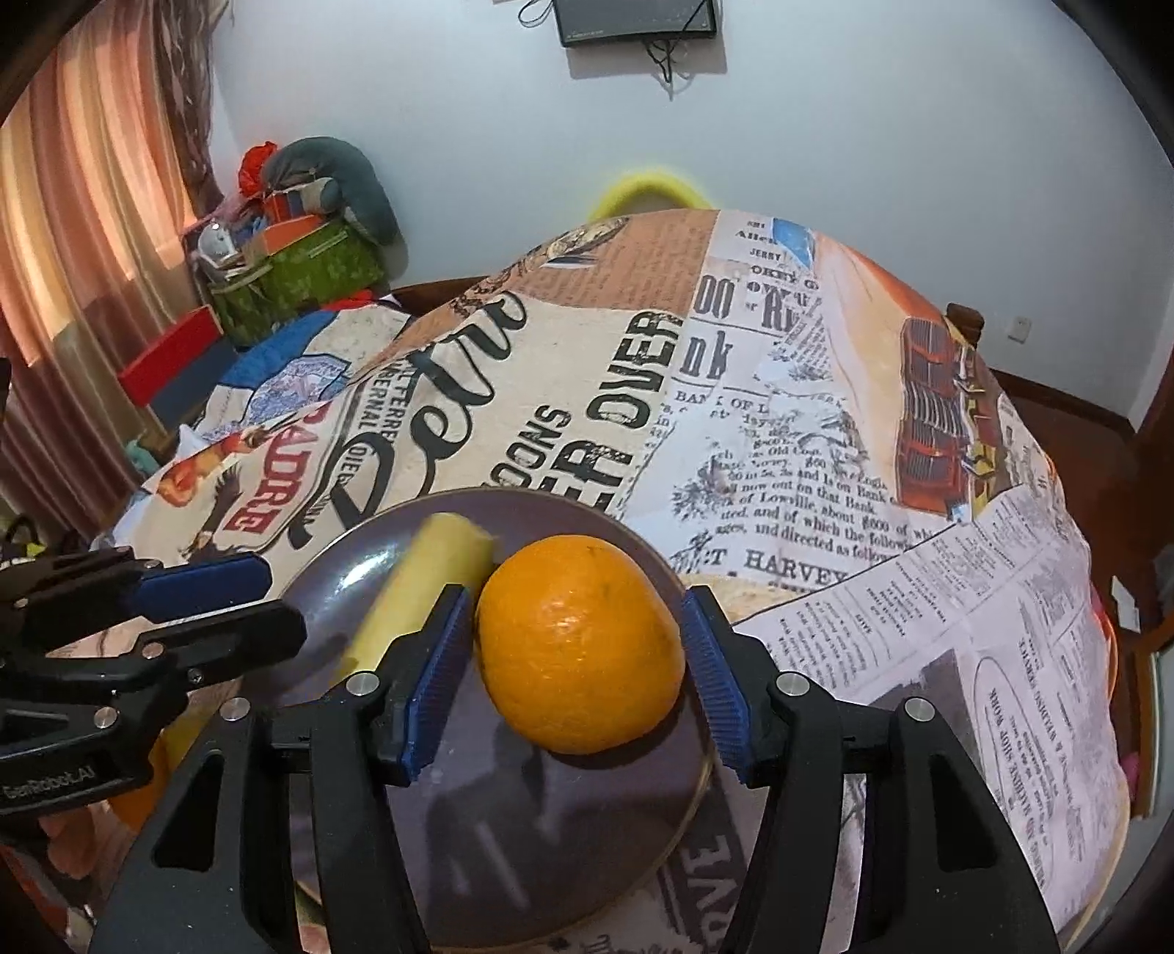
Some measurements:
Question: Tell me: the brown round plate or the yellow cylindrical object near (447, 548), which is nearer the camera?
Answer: The brown round plate is nearer the lens.

